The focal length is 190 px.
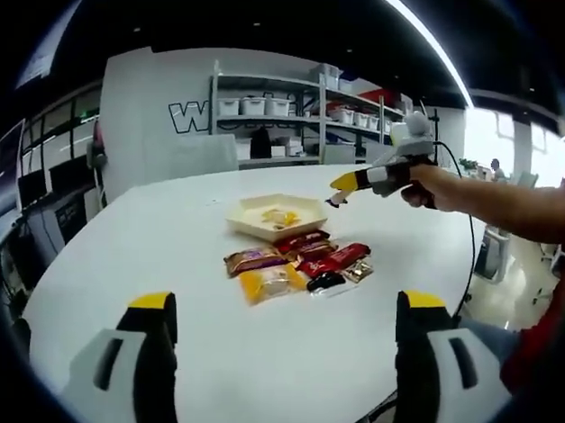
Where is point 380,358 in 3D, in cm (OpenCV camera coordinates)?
(9.2, 13.9, 12.0)

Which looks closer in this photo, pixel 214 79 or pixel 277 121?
pixel 214 79

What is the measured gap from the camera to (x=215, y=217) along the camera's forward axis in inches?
17.86

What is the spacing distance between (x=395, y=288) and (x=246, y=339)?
0.197 m

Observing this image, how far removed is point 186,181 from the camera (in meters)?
0.928

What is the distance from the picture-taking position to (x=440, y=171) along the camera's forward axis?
0.696 ft

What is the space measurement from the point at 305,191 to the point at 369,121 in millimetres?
3096

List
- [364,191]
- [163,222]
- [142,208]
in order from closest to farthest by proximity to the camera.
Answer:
[163,222] < [142,208] < [364,191]

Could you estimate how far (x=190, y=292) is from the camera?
8.35 inches

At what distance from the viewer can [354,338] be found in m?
0.149

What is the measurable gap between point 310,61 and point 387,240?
3.682 m

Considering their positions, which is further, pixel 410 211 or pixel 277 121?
pixel 277 121

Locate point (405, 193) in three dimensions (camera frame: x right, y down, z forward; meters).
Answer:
(0.205, -0.031, 0.269)

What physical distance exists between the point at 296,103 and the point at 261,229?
10.371 feet

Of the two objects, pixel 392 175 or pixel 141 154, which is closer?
pixel 392 175

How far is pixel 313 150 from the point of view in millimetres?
3066

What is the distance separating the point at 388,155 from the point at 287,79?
2463 mm

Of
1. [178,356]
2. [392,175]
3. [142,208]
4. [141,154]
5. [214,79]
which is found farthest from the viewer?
[141,154]

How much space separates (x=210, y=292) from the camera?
215 millimetres

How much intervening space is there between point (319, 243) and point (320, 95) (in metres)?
2.638

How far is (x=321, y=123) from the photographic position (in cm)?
240.4

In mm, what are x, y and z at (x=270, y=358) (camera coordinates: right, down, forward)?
(-11, 134, 135)

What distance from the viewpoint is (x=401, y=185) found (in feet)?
0.846
